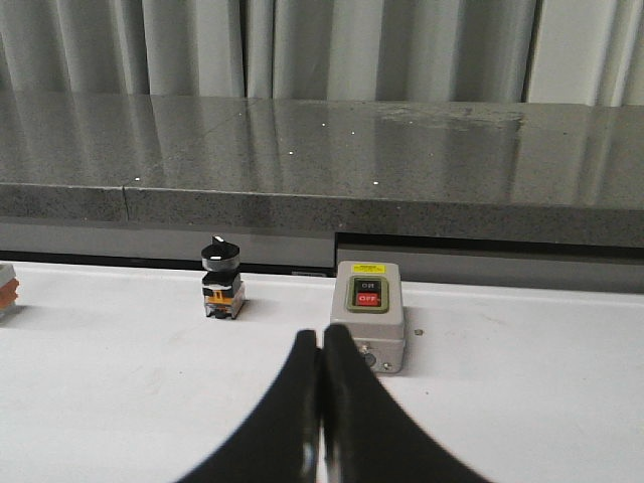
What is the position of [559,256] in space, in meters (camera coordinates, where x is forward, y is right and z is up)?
(0.506, 0.245, -0.027)

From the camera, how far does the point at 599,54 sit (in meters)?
0.956

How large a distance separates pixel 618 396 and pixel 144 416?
1.148 feet

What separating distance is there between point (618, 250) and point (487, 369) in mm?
209

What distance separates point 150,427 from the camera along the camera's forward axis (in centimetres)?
34.6

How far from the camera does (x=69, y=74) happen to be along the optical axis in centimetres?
102.3

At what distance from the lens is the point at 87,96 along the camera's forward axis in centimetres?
102.3

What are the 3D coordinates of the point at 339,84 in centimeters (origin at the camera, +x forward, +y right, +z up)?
(108.4, 4.6, 31.8)

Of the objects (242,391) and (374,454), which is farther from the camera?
(242,391)

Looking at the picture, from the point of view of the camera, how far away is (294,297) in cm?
50.3

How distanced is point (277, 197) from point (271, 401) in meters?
0.427

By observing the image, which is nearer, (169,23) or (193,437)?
(193,437)

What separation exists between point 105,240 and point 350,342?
0.514 meters

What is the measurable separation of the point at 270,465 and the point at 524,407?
0.355 metres

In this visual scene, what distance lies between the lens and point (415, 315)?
47.3 cm

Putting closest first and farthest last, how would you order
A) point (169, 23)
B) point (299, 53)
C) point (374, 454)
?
point (374, 454) < point (169, 23) < point (299, 53)

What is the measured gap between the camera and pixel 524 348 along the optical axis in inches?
16.86

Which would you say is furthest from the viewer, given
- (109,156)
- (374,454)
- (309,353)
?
(109,156)

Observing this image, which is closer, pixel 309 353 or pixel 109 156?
pixel 309 353

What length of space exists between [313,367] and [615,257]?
1.660ft

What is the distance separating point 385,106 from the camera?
0.973 m

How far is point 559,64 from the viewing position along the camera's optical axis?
98.3 cm

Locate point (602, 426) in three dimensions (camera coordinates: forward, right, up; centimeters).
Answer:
(34.9, 19.8, -13.7)
